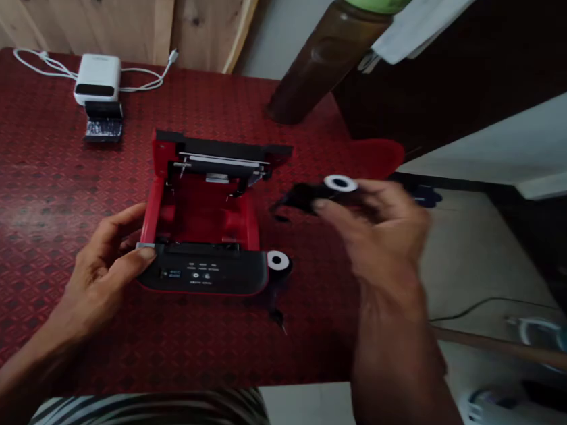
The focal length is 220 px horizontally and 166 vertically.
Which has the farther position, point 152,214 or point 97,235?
point 152,214

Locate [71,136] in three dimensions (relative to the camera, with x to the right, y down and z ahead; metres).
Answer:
(-0.321, -0.168, 0.250)

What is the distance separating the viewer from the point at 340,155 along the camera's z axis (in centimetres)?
52.4

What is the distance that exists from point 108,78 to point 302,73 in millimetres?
323

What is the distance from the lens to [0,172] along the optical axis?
6.96 inches

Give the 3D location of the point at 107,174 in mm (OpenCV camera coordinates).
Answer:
(-251, -79, 257)

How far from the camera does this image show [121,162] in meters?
0.275

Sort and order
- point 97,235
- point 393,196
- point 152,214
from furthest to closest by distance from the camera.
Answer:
1. point 393,196
2. point 152,214
3. point 97,235

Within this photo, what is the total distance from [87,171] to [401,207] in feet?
1.277

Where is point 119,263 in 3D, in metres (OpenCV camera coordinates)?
(-0.116, 0.053, 0.131)

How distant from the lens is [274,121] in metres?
0.473

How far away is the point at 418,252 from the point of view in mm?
265

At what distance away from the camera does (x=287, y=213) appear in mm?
389

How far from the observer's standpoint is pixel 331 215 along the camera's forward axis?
0.262m

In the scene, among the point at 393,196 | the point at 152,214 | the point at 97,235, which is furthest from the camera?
the point at 393,196

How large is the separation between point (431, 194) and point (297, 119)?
1.769m

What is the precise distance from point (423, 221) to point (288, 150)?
15.1 centimetres

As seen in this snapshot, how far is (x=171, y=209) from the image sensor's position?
0.213 m

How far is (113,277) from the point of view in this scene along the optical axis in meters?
0.125

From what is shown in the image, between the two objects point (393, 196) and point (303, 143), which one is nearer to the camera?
point (393, 196)

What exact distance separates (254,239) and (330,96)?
56.1cm

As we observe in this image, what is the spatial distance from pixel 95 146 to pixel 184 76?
298 millimetres

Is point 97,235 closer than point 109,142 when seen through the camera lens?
Yes
